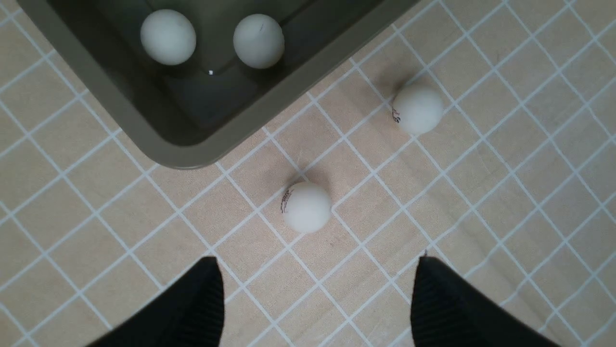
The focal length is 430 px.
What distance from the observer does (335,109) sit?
366 mm

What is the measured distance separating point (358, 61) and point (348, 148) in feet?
0.245

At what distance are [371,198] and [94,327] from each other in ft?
0.788

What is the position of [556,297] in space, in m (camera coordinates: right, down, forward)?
(0.216, 0.104, 0.383)

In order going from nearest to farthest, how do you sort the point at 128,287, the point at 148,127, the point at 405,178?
the point at 148,127, the point at 128,287, the point at 405,178

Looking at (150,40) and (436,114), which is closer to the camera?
(150,40)

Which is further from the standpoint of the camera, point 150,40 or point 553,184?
point 553,184

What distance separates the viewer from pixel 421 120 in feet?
1.113

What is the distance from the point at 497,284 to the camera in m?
0.377

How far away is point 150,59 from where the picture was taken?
1.130ft

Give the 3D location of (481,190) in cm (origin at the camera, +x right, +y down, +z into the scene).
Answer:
(14.8, 1.0, 37.8)

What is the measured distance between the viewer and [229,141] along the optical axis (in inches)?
10.47

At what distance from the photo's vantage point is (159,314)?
84 millimetres

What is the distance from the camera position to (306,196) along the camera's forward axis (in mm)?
324

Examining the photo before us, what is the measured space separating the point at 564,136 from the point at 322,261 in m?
0.244

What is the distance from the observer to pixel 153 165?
0.346m

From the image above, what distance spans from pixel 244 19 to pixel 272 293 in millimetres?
216

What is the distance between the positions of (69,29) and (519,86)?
35.2 centimetres

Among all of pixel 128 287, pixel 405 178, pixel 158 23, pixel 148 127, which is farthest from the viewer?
pixel 405 178

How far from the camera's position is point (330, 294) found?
14.11 inches

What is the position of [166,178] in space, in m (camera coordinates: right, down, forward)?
(-0.114, -0.001, 0.347)

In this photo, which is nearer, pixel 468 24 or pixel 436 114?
pixel 436 114

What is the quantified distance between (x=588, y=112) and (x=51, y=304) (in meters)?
0.479
